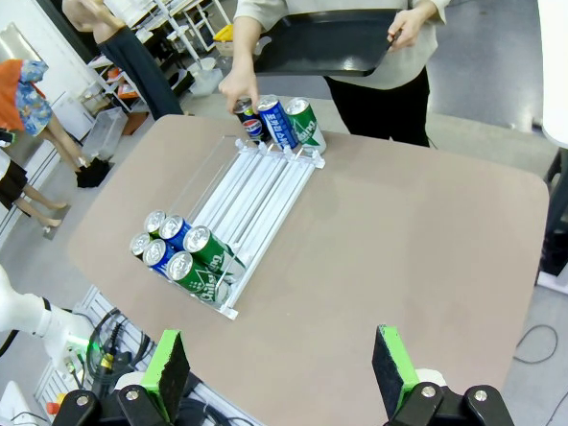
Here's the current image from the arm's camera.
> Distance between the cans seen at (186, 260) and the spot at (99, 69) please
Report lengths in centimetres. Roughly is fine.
392
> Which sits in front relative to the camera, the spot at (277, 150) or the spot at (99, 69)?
spot at (277, 150)
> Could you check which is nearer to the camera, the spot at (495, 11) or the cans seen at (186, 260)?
cans seen at (186, 260)
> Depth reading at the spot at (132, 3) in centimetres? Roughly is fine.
231
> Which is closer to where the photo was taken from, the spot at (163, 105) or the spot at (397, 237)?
spot at (397, 237)
